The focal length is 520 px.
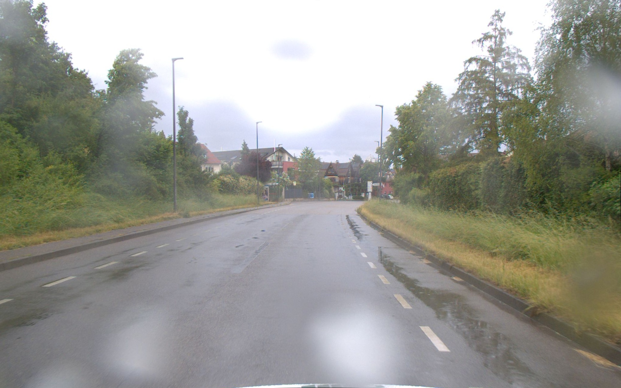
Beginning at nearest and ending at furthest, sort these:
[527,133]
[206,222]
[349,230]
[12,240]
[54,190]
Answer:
1. [12,240]
2. [527,133]
3. [54,190]
4. [349,230]
5. [206,222]

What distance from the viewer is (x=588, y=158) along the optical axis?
16.5 meters

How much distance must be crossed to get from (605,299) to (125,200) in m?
22.4

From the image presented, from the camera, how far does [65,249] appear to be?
12171mm

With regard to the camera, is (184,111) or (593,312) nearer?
(593,312)

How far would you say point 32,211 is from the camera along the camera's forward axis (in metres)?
15.9

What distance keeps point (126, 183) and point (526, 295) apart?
23.7 m

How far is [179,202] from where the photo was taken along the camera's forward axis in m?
33.3

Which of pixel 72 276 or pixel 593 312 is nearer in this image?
pixel 593 312

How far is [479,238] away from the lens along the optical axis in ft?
39.7

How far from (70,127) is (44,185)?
221 inches

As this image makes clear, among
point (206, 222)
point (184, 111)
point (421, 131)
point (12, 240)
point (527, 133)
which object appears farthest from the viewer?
point (421, 131)

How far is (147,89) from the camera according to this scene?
26.9 metres

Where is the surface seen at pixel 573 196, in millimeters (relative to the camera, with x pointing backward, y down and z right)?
(-15854, 163, 7842)

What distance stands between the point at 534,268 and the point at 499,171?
47.2 ft

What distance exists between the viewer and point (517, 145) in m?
16.2

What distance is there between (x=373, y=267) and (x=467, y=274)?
2125 millimetres

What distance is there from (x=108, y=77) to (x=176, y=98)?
12.4ft

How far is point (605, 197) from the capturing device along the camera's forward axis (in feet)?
42.4

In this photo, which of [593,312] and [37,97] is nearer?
[593,312]

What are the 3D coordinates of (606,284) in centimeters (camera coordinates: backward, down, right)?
(-704, 121, 392)

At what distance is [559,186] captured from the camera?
54.5 feet

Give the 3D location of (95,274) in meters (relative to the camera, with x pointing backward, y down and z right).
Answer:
(-9.38, 1.44, -3.95)
